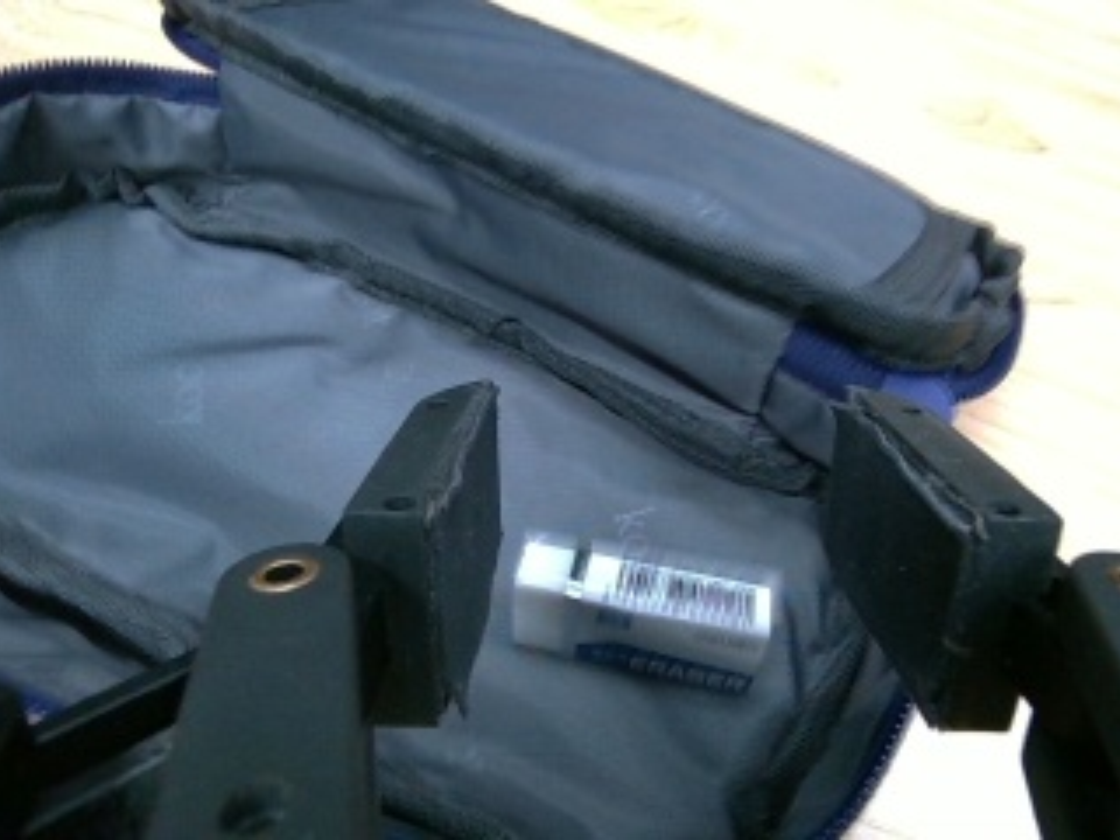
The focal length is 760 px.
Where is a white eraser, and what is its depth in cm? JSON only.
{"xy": [645, 607], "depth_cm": 12.6}
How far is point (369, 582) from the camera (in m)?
0.071
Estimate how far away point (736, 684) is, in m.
0.133
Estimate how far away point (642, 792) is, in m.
0.128
